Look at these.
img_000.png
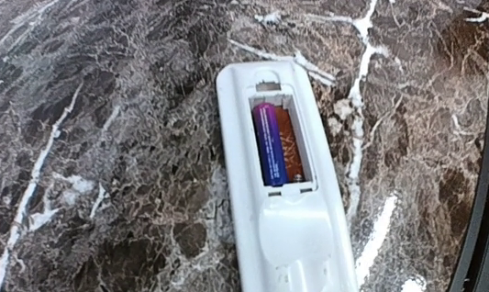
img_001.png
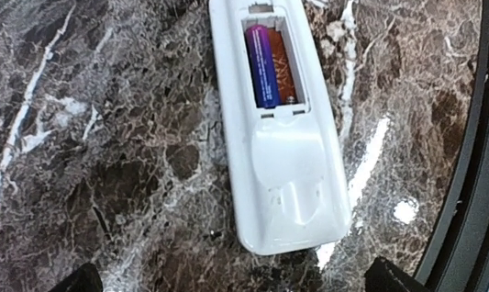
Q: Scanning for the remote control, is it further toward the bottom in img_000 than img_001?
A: yes
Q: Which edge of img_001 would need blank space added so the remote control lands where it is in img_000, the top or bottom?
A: top
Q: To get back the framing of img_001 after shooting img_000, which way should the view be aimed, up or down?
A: down
